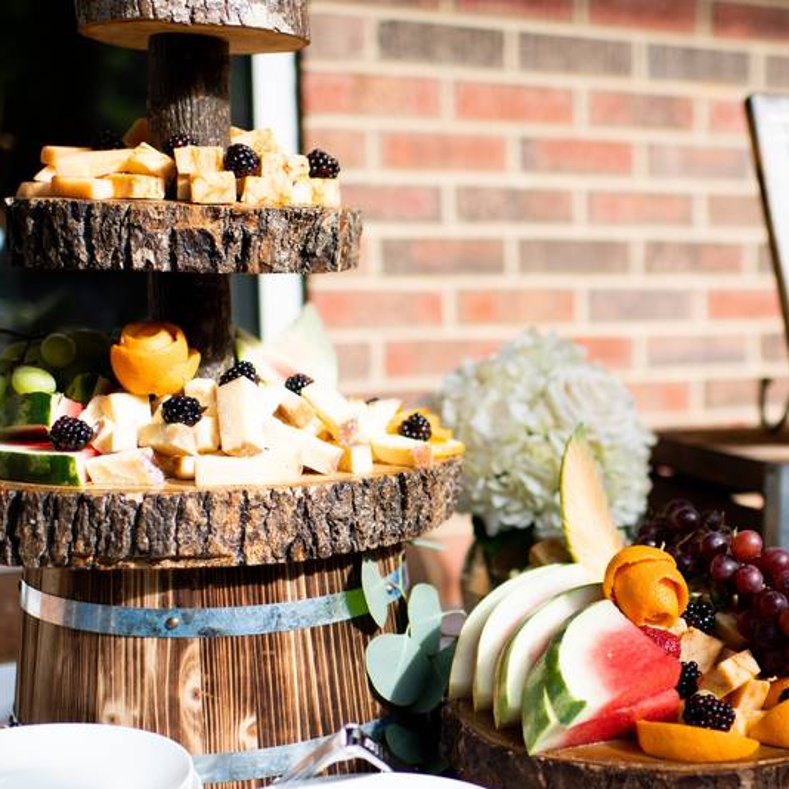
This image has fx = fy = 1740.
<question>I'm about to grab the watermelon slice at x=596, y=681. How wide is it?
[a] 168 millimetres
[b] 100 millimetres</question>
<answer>[b]</answer>
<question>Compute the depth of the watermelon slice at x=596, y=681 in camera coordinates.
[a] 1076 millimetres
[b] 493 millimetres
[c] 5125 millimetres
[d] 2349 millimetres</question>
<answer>[a]</answer>
